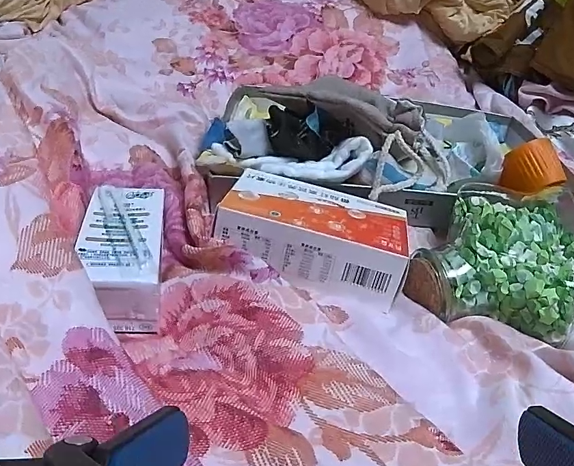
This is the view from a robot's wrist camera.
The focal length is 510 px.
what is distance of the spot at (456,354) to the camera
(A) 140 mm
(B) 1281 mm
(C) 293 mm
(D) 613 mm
C
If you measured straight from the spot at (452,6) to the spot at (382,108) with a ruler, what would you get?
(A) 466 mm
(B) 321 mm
A
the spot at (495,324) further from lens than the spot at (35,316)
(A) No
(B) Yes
B
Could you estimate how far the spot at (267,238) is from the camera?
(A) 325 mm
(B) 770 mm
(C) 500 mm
A
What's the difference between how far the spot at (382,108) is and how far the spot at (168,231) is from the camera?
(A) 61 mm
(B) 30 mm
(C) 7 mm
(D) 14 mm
A
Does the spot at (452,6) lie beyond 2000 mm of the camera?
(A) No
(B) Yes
A
